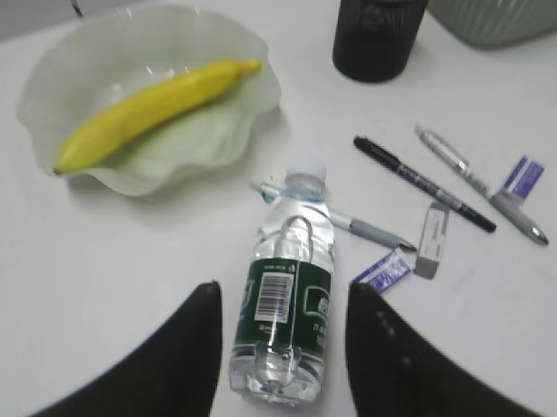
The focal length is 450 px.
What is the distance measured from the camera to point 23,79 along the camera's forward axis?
448 millimetres

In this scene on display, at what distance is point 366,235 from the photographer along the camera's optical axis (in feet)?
1.178

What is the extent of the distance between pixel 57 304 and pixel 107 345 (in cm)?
5.2

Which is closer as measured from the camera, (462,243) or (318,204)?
(318,204)

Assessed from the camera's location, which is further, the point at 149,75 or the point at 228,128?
the point at 149,75

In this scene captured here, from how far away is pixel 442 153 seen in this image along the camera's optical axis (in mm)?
401

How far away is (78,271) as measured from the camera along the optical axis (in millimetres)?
348

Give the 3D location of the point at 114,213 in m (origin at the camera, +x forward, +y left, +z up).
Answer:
(0.373, 0.137, -0.004)

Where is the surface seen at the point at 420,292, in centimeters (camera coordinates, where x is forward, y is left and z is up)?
(34.3, -10.7, -6.4)

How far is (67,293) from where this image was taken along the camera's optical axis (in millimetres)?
339

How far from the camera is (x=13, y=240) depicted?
14.16 inches

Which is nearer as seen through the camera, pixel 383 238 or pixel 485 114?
pixel 383 238

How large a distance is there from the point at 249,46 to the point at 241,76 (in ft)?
0.100

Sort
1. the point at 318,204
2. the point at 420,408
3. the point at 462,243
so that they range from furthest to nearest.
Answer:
the point at 462,243, the point at 318,204, the point at 420,408

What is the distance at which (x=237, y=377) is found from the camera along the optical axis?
0.888 feet

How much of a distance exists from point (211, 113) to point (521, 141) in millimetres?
288

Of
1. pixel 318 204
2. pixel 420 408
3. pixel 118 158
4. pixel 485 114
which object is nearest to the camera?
pixel 420 408

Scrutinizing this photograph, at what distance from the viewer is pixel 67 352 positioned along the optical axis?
0.318 metres

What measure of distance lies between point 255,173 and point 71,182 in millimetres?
159

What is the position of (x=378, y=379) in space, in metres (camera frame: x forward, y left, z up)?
(0.091, -0.020, -0.034)

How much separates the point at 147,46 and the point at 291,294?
299mm

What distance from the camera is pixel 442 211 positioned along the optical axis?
14.45 inches
